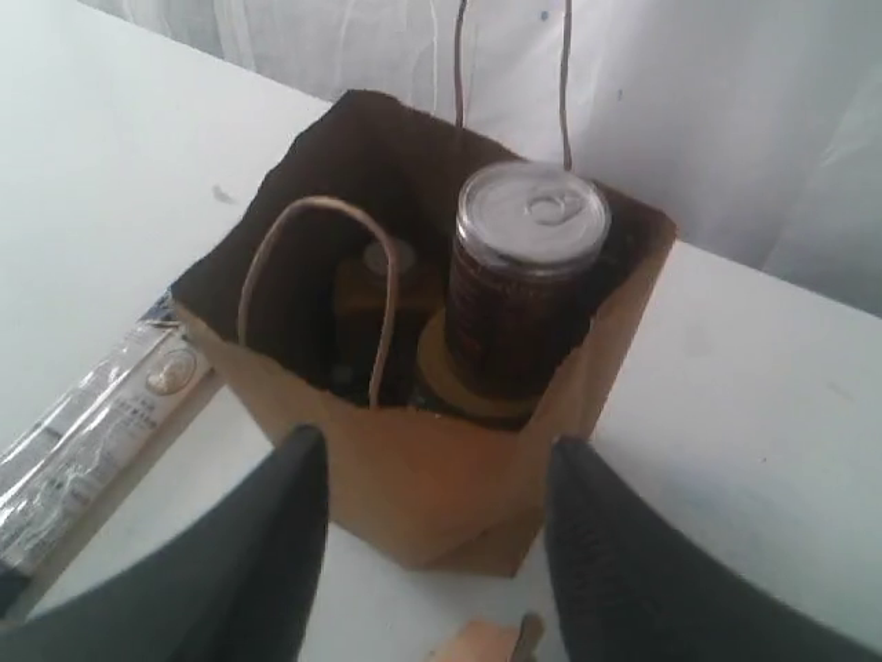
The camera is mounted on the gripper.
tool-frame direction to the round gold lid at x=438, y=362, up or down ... down
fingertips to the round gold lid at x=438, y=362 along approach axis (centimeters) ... 26.6
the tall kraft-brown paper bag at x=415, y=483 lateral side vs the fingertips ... left
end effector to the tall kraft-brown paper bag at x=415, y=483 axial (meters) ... 0.174
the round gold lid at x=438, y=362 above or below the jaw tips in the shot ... above
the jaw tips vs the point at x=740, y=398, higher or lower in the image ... lower
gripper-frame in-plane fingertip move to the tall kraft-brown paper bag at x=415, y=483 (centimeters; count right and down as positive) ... (-1.1, 12.1)
